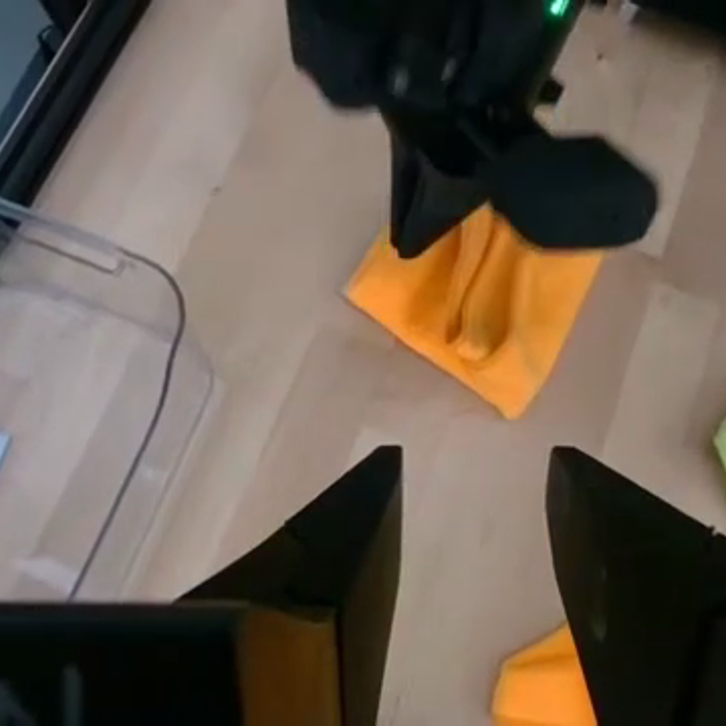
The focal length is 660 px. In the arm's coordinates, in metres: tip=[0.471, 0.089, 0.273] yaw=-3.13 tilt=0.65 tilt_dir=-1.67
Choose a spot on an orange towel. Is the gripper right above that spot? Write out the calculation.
Orange towel: at (541, 692)
Where the gripper would land: (399, 542)
Gap right in the image: about 0.075 m
Gap up in the image: about -0.078 m
Image right, in the arm's axes = (cos(yaw), sin(yaw)) = (cos(-3.13), sin(-3.13)) = (-1.000, -0.012)
Image up, in the arm's axes = (-sin(yaw), cos(yaw)) = (0.012, -1.000)
Move = gap right * image right + gap up * image up = 0.075 * (-1.000, -0.012) + (-0.078) * (0.012, -1.000) = (-0.076, 0.077) m
Goal = tip + move = (0.471, 0.089) + (-0.076, 0.077) = (0.395, 0.166) m
Length of the move = sqrt((-0.076)^2 + 0.077^2) = 0.108 m
Lined up (within 0.02 m)? 0.108 >= 0.02, so no
